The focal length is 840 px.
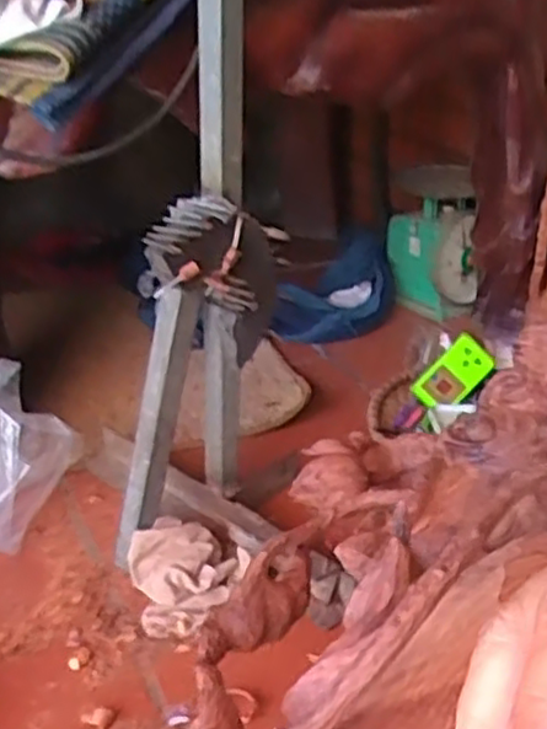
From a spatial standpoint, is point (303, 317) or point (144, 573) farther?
point (303, 317)

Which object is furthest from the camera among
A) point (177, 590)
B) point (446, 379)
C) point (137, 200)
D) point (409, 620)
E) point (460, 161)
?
point (137, 200)

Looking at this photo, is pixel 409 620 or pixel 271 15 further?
pixel 271 15

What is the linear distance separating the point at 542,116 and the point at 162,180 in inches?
26.75

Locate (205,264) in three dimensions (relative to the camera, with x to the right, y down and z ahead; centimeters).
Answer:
(-5.2, -7.5, 65.4)

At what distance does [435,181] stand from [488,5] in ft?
0.989

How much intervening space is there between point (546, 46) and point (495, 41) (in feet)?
0.373

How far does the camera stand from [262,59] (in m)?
0.871

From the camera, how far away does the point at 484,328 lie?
1.143 metres

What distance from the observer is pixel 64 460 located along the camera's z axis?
877 mm

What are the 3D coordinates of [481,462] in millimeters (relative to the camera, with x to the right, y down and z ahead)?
(128, 61, 512)

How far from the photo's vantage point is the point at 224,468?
2.612ft

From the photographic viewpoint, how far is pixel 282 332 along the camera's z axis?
3.869 ft

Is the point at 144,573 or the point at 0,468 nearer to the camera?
the point at 144,573

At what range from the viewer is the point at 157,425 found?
2.395ft

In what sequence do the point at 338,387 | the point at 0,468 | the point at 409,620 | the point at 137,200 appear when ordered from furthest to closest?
the point at 137,200 → the point at 338,387 → the point at 0,468 → the point at 409,620

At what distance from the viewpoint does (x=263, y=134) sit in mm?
1488

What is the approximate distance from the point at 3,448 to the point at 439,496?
0.469 m

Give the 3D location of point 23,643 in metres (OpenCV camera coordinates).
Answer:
(-0.208, 0.233, 0.694)

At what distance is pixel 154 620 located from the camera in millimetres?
707

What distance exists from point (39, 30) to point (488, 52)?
52.4 cm

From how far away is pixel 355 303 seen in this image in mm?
1233

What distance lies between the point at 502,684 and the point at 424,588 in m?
0.148
